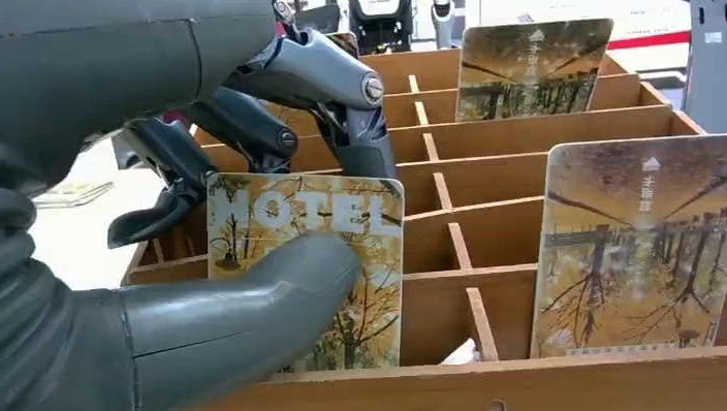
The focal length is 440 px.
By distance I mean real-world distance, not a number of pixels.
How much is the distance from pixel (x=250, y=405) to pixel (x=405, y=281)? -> 4.4 centimeters
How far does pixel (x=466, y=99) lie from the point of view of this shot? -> 15.1 centimeters
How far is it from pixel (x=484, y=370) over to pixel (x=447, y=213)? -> 4.5 centimeters
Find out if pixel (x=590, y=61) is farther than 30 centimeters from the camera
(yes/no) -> no
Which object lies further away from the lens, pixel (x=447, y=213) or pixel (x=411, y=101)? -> pixel (x=411, y=101)
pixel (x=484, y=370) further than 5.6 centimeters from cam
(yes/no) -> yes
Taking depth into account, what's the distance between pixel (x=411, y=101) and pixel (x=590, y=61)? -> 6.2 centimeters
